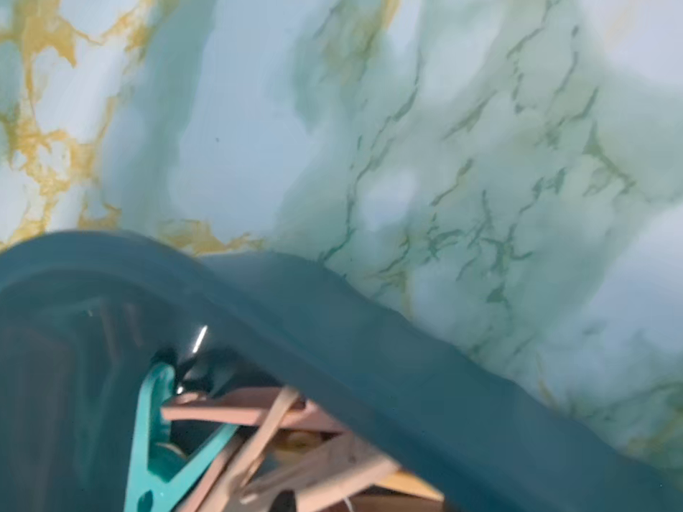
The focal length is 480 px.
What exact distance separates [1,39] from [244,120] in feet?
0.34

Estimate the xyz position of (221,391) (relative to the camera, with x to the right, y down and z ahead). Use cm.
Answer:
(-3.3, 3.5, 13.6)

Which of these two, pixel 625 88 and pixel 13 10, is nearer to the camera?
pixel 625 88

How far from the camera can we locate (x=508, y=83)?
10.8 centimetres

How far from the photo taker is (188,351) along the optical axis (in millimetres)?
140

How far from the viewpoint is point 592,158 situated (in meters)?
0.10

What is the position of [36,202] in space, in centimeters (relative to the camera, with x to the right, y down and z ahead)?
(-10.4, -1.8, 16.8)

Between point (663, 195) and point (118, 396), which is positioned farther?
point (118, 396)

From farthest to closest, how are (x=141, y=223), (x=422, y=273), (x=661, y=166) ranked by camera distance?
(x=141, y=223) → (x=422, y=273) → (x=661, y=166)

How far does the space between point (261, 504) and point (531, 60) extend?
0.12 meters

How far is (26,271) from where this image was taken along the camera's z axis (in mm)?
87

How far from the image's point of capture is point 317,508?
115 millimetres

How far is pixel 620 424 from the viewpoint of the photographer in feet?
0.35

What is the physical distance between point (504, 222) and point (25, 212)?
0.16 metres

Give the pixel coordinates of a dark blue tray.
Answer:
(386, 358)

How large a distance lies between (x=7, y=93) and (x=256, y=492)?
0.15 metres

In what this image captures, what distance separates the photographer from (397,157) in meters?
0.12

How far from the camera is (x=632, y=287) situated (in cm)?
10.3
